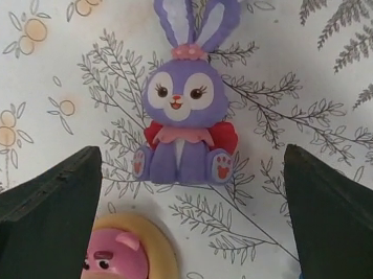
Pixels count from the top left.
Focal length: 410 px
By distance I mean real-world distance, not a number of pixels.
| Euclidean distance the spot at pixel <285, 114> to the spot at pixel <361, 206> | 4 in |
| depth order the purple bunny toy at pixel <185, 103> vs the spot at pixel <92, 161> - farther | the purple bunny toy at pixel <185, 103> |
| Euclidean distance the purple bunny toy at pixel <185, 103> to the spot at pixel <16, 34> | 4 in |
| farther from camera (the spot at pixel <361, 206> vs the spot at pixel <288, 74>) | the spot at pixel <288, 74> |
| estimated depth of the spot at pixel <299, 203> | 5 in |
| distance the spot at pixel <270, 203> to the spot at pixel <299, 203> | 3 in |
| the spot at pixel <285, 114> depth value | 7 in |
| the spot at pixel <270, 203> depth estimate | 8 in |
